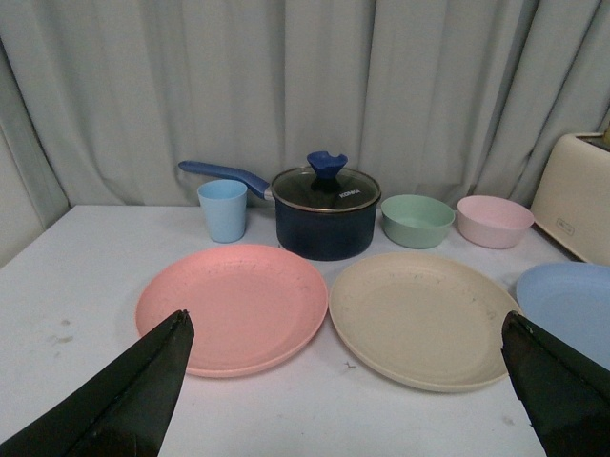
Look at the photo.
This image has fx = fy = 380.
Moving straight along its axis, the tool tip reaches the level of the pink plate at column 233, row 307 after 0.292 m.
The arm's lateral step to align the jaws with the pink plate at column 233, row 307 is 0.097 m left.
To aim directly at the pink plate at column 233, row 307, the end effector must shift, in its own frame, down.
